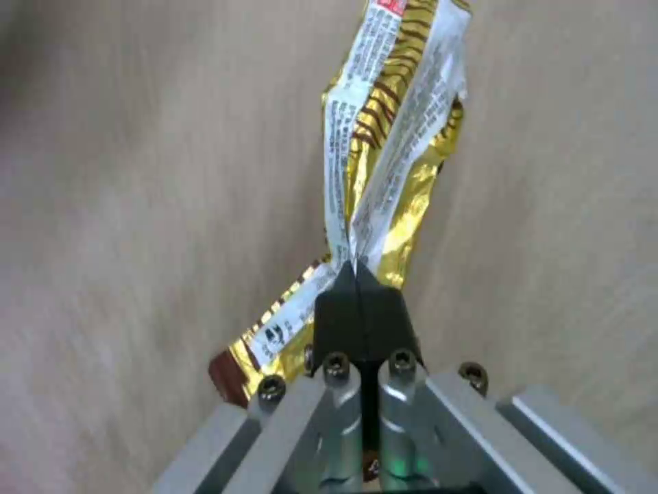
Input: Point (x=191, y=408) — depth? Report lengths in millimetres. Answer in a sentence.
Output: The z-distance from the camera to point (x=191, y=408) is 208 mm.
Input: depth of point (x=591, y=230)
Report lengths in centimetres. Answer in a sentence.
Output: From where the picture was taken, point (x=591, y=230) is about 20.9 cm away.
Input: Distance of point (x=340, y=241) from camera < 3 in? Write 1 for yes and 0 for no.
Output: 0
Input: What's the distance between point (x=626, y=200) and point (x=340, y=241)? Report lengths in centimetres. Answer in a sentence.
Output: The real-world distance between point (x=626, y=200) and point (x=340, y=241) is approximately 20.2 cm.
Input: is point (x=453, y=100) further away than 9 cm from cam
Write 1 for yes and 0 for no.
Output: 1
